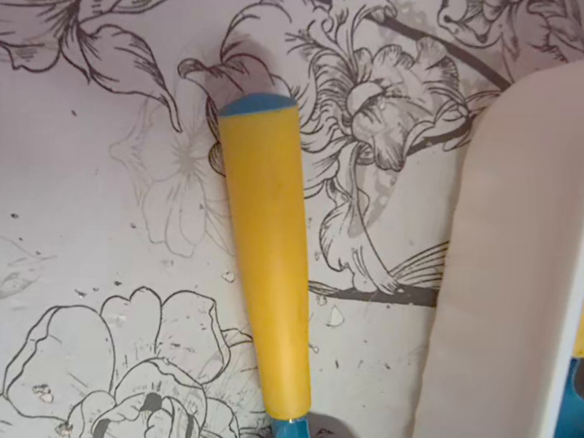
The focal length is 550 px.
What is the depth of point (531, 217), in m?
0.175
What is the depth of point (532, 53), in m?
0.222
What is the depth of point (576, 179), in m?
0.160
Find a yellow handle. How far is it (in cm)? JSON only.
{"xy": [262, 142], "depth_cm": 16.5}
